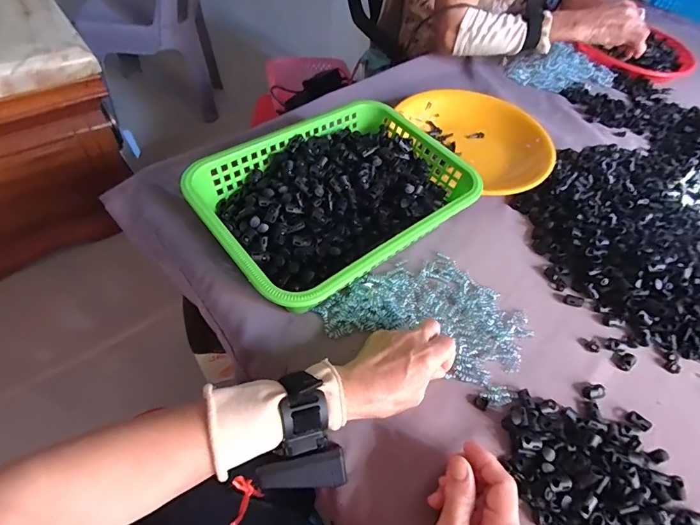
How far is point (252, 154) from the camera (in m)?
0.44
